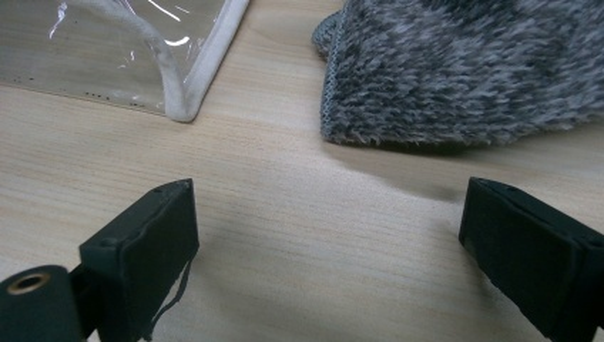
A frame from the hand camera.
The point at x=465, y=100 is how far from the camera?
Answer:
9.0 cm
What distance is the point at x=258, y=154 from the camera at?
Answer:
12.0 cm
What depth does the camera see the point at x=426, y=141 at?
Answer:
10.2 cm
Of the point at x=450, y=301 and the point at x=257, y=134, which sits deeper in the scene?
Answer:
The point at x=257, y=134
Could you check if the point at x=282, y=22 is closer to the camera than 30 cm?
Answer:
Yes
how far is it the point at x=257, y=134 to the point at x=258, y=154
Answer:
1.0 cm
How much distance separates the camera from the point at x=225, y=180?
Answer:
11.6 cm
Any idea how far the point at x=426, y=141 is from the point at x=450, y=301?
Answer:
5.0 cm
